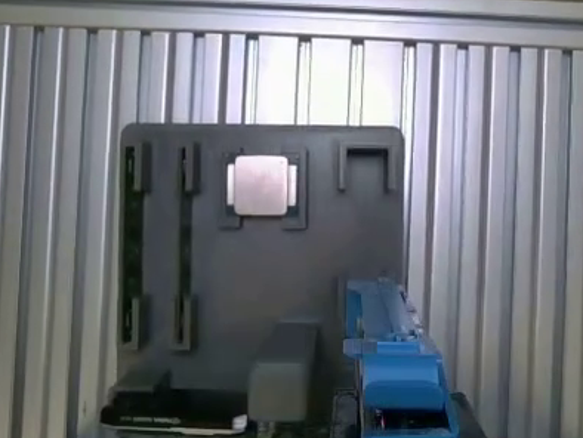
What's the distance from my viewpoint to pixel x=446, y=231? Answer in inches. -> It's 17 in away.
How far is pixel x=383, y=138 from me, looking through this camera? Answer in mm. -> Looks like 418 mm.
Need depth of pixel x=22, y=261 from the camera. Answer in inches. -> Looks like 18 in.
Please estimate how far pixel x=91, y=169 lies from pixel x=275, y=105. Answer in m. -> Looks like 0.14 m.
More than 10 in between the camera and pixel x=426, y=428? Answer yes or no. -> no
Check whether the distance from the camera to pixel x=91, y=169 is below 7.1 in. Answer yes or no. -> no
